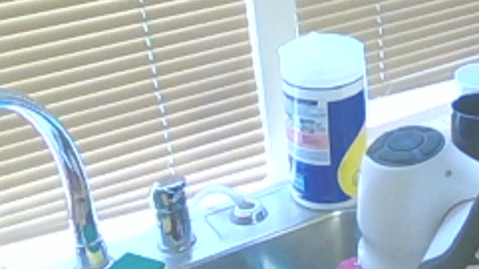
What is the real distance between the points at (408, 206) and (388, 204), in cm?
1.7
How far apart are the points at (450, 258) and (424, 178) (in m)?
0.101
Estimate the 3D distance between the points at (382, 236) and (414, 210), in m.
0.042
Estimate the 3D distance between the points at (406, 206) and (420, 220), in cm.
2.0
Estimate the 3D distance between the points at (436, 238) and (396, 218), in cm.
4.6
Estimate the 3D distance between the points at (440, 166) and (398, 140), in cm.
4.7
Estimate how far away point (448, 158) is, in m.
0.666
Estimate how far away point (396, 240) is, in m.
0.686
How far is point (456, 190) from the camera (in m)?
0.664
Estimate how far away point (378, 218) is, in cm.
68.4
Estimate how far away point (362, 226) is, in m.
0.708
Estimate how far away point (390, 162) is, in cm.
66.1
